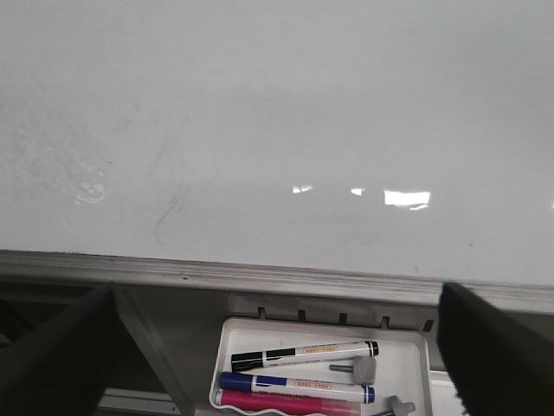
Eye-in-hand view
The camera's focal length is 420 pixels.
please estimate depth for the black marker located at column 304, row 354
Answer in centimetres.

40.7 cm

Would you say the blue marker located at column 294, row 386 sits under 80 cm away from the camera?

yes

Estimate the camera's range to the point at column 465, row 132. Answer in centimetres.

27.0 cm

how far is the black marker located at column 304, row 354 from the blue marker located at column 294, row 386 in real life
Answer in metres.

0.030 m

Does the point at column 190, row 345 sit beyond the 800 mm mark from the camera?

no

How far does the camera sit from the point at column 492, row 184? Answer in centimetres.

27.1 cm

